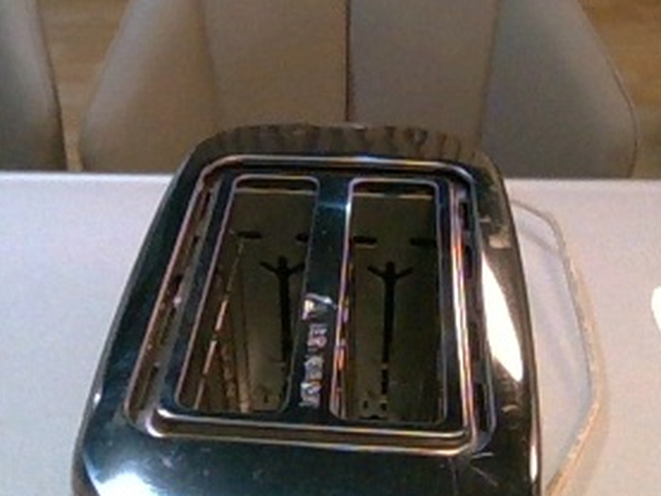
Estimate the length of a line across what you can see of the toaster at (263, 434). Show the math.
Real size ≈ 14.7 cm
Edges: (82, 434), (538, 434)
Size in the image = 538 − 82 = 456 px
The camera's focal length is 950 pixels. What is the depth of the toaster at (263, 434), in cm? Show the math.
Distance from the camera = focal length × real size ÷ size in the image = 950 × 14.7 ÷ 456 = 30.6 cm
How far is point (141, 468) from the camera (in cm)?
29.3
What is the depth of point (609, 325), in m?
0.626
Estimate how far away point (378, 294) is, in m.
0.455
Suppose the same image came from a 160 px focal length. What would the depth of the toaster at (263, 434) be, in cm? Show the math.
Distance from the camera = focal length × real size ÷ size in the image = 160 × 14.7 ÷ 456 = 5.2 cm
